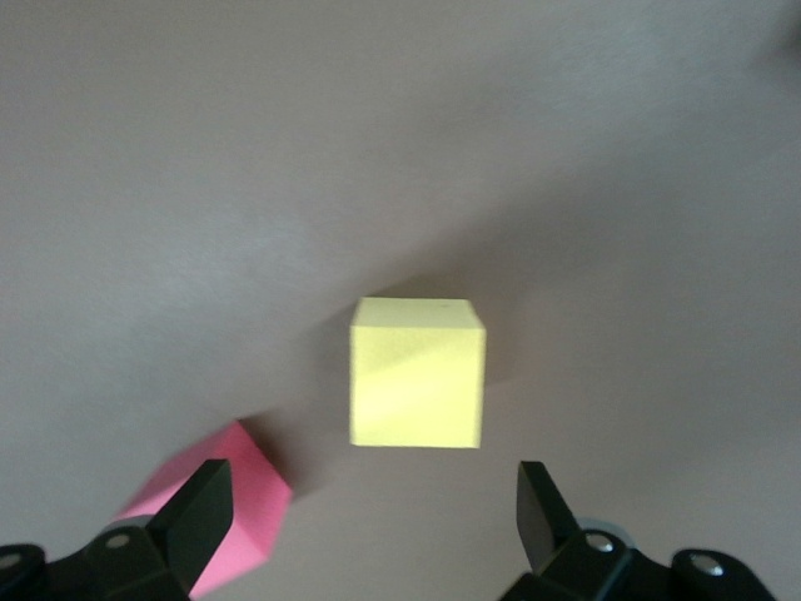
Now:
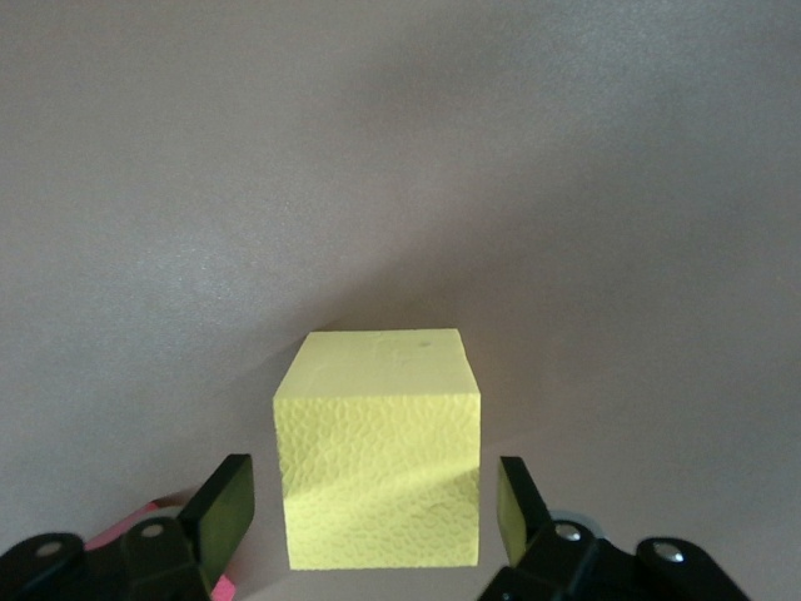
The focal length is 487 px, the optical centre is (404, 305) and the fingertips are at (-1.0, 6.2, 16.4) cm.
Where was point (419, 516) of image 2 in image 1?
[440, 409]
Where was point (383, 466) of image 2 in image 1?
[418, 374]
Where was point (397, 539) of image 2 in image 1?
[425, 425]
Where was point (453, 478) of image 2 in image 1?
[463, 384]
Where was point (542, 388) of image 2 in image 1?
[527, 345]
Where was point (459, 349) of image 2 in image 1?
[470, 309]
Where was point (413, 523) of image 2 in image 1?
[436, 414]
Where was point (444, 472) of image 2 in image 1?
[458, 380]
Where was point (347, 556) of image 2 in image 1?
[392, 436]
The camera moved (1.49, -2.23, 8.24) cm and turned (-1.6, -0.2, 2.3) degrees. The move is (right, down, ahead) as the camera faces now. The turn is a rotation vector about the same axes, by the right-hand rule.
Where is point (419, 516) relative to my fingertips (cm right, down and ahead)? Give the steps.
In image 1: (440, 409)
Lens distortion: small
With the camera's turn undone = (440, 409) rotated by (1.6, 0.2, -2.3) degrees = (445, 393)
Parallax in y = 393 - 516 = -123 px
Pixels from centre = 393 - 305 = 88 px
Depth = (focal length * move down - pixels from centre * move ahead) / parallax = (487 * (-2.23) - 88 * 8.24) / (-123) = (-1086.01 - 725.12) / (-123) = -1811.13 / (-123) = 14.7 cm
Right of the camera = (x - centre x) * depth / focal length = (419 - 404) * 14.7 / 487 = 0.5 cm
Down from the camera = (y - centre y) * depth / focal length = (516 - 305) * 14.7 / 487 = 6.4 cm
Offset = (right, down, depth) - fingertips = (0.5, 6.4, 14.7) - (-1.0, 6.2, 16.4) = (1.5, 0.2, -1.7) cm
Is that point where the fingertips would close? yes
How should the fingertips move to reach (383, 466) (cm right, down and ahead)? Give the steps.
In image 1: (418, 374)
Lens distortion: small
With the camera's turn undone = (418, 374) rotated by (1.6, 0.2, -2.3) degrees = (422, 360)
Parallax in y = 360 - 466 = -106 px
Pixels from centre = 360 - 305 = 55 px
Depth = (focal length * move down - pixels from centre * move ahead) / parallax = (487 * (-2.23) - 55 * 8.24) / (-106) = (-1086.01 - 453.2) / (-106) = -1539.21 / (-106) = 14.5 cm
Right of the camera = (x - centre x) * depth / focal length = (383 - 404) * 14.5 / 487 = -0.6 cm
Down from the camera = (y - centre y) * depth / focal length = (466 - 305) * 14.5 / 487 = 4.8 cm
Offset = (right, down, depth) - fingertips = (-0.6, 4.8, 14.5) - (-1.0, 6.2, 16.4) = (0.4, -1.4, -1.9) cm
Is that point where the fingertips would close? maybe
